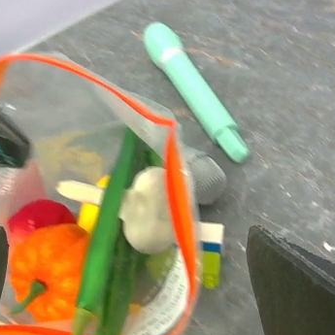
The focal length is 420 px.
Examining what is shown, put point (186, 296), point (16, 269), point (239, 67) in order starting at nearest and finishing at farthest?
point (186, 296)
point (16, 269)
point (239, 67)

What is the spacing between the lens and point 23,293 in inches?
12.36

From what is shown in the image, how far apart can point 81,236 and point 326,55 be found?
15.27 inches

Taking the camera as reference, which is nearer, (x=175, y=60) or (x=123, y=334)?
(x=123, y=334)

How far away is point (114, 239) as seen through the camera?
283mm

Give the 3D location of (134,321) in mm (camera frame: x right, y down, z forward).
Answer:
(-22, 99, 265)

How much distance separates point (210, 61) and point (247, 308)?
12.81 inches

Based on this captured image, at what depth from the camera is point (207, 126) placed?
47.1 cm

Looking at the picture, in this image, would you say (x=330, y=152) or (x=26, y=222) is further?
(x=330, y=152)

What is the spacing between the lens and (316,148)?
1.506 ft

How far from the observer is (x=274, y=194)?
1.423 feet

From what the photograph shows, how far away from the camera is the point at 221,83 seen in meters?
0.536

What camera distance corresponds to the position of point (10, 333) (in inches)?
8.80

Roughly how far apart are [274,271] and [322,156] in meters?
0.358

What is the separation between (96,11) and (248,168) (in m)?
0.389

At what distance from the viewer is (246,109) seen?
50.5cm

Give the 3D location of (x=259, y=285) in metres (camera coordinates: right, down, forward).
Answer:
(0.029, 0.038, 0.135)
